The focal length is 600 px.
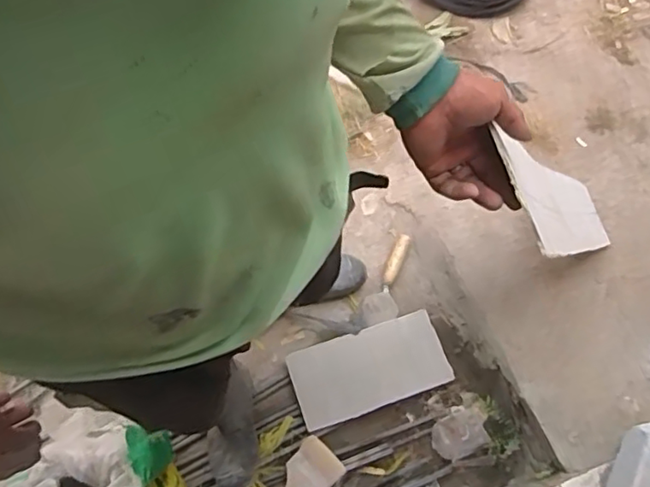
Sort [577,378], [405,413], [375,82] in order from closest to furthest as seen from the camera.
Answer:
[375,82]
[577,378]
[405,413]

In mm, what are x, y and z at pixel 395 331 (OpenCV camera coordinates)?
(156, 189, 1295)

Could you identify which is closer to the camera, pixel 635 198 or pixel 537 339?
pixel 537 339

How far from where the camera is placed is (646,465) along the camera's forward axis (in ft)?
3.08

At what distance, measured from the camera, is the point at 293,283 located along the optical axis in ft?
1.54

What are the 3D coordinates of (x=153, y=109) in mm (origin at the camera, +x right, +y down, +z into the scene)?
(-67, -53, 241)

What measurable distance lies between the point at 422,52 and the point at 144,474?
0.83 m

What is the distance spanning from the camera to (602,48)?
153.9 centimetres

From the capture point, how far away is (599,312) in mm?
1179

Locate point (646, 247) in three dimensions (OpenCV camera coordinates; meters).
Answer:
(0.683, 0.008, 1.241)

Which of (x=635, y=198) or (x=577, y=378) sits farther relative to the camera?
(x=635, y=198)

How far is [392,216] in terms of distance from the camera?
55.21 inches

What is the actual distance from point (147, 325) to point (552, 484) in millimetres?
903

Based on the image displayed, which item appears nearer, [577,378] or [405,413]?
[577,378]

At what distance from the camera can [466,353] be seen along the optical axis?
1276mm

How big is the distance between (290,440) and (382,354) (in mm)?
260

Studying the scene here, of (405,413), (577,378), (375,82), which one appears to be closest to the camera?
(375,82)

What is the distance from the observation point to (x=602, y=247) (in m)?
1.25

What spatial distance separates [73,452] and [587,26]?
5.093ft

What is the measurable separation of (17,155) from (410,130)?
35.6 cm

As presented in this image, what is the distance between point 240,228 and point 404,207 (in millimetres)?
1061

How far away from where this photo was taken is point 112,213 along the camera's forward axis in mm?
284

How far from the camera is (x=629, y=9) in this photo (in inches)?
62.37
